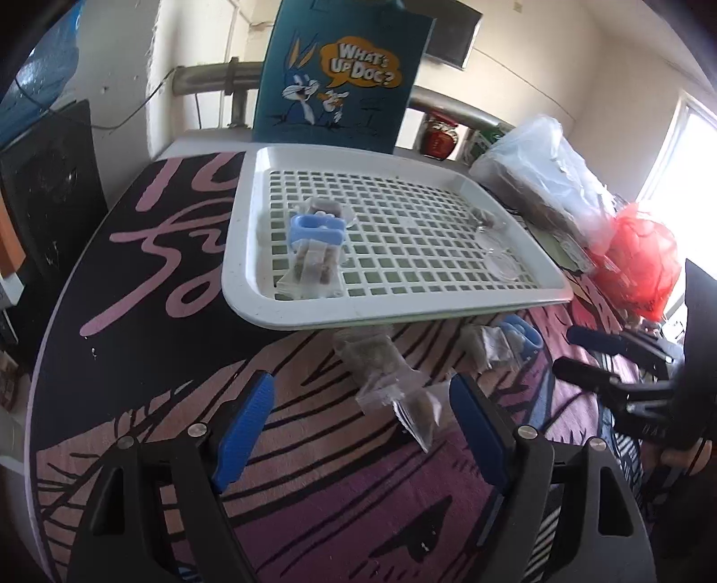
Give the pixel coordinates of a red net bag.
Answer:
[637, 256]

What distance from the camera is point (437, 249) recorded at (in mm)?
244

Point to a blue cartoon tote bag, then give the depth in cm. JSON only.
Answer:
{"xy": [341, 76], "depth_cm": 34.1}

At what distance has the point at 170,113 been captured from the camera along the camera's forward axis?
323 mm

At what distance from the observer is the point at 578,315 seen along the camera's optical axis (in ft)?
0.872

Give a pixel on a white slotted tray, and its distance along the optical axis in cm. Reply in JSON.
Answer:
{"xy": [244, 269], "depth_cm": 13.9}

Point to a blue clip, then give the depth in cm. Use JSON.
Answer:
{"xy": [316, 227], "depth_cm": 19.5}

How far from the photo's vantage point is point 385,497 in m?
0.111

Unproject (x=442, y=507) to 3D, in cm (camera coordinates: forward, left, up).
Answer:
(11.0, -4.3, -10.8)

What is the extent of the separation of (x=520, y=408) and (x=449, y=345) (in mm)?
73

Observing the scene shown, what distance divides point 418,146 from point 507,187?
0.740ft

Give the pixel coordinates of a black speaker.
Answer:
[49, 180]

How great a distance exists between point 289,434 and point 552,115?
2644mm

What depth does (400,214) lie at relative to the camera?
27.4 centimetres

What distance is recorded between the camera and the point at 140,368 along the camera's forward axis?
11.7 centimetres

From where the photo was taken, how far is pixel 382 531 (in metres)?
0.098

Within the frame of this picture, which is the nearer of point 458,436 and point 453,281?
point 458,436

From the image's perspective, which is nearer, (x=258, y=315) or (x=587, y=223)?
(x=258, y=315)

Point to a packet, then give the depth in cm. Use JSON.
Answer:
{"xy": [374, 359], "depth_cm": 15.5}

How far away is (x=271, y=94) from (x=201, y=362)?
0.412 meters

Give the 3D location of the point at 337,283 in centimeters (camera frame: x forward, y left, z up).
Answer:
(16.4, 1.3, 1.0)

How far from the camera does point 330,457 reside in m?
0.120
